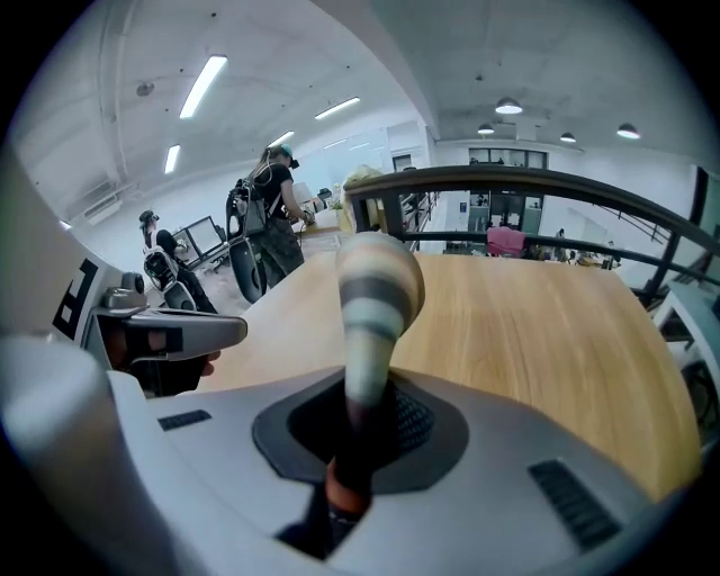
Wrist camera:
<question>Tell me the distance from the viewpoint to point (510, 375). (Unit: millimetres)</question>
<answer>189</answer>
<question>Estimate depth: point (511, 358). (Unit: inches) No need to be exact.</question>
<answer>8</answer>
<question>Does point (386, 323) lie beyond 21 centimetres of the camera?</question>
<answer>No</answer>
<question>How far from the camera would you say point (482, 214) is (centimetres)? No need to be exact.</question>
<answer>506</answer>
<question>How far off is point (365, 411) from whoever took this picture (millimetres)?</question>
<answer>77</answer>
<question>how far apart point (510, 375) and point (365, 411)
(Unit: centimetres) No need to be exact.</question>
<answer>26</answer>
